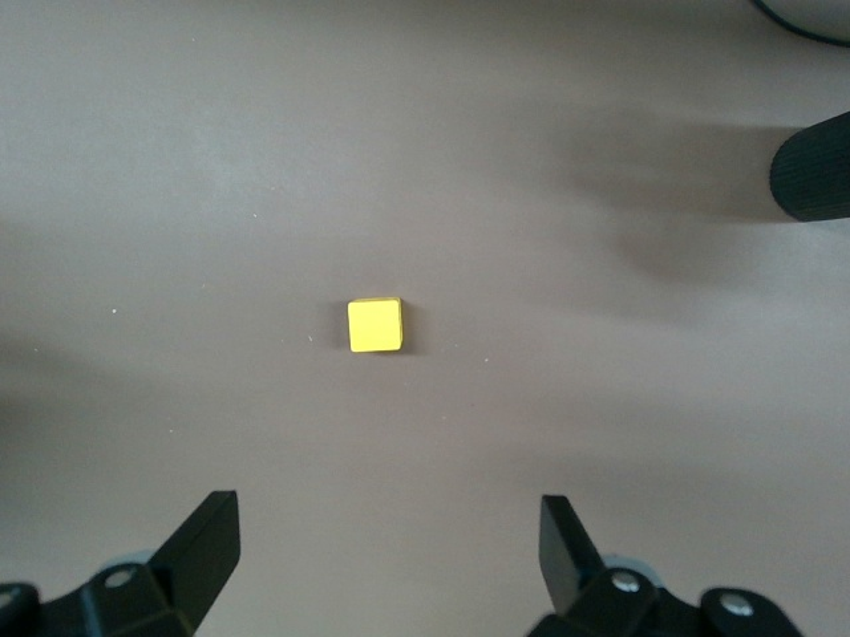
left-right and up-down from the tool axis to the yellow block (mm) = left: 39 and up: 23
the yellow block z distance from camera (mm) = 504
